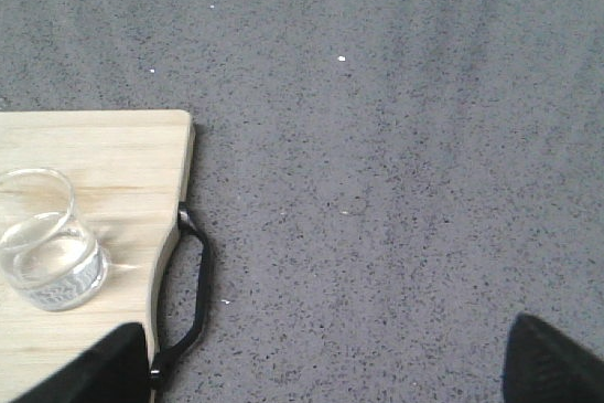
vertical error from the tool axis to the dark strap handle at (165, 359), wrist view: 4 inches down.
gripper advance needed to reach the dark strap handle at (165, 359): 5 inches.
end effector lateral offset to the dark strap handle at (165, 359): 3 inches left.
